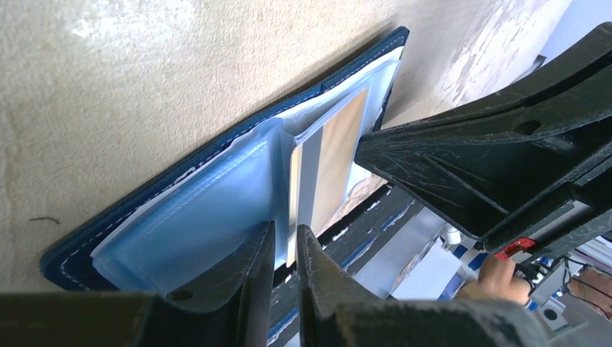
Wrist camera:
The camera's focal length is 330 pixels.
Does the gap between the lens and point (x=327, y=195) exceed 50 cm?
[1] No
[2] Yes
1
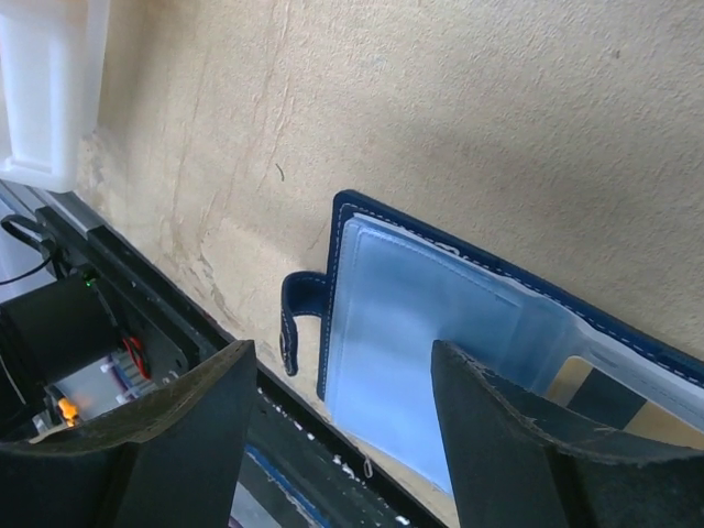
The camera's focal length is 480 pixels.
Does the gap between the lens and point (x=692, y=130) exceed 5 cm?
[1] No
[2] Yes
2
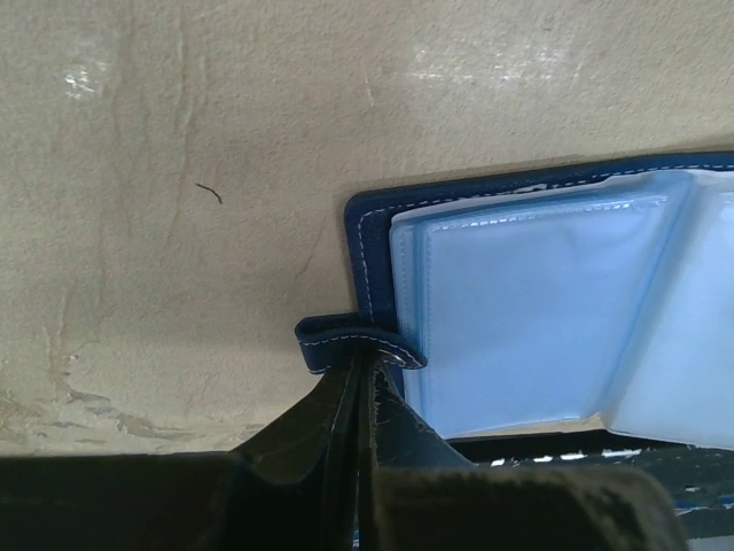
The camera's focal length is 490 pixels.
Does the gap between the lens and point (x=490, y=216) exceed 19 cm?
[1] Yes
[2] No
2
